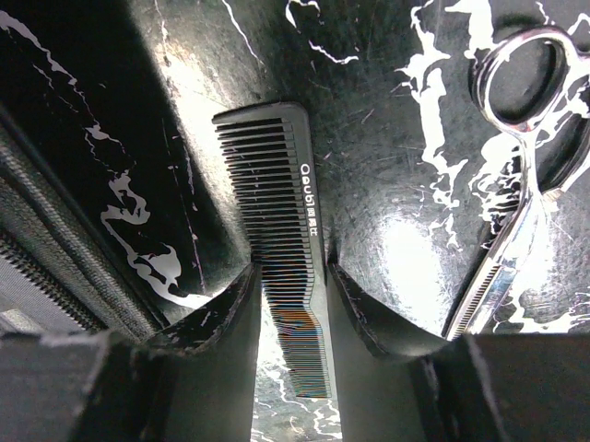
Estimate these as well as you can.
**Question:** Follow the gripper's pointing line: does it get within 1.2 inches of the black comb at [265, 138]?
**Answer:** no

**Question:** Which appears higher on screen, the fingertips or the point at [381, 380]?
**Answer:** the fingertips

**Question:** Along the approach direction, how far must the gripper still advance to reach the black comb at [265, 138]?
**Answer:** roughly 0.012 meters

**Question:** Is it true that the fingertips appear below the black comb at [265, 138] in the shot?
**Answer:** yes

